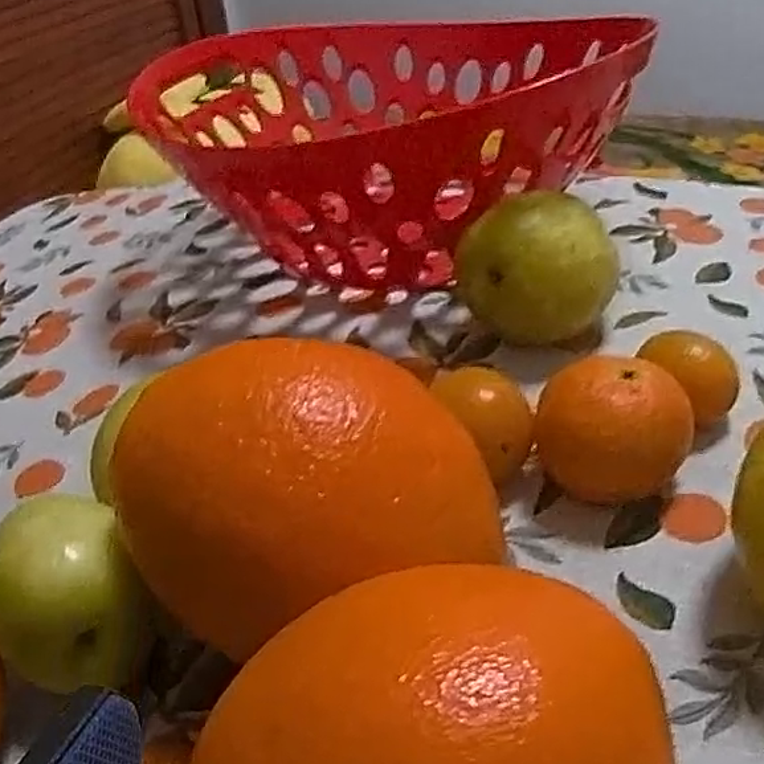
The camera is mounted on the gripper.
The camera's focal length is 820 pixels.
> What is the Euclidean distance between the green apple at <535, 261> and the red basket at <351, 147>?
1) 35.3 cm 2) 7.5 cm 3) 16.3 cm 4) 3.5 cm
2)
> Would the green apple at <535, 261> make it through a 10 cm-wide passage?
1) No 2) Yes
2)
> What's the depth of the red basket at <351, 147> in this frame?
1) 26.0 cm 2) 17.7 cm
1)
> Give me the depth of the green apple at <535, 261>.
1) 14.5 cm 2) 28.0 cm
2)
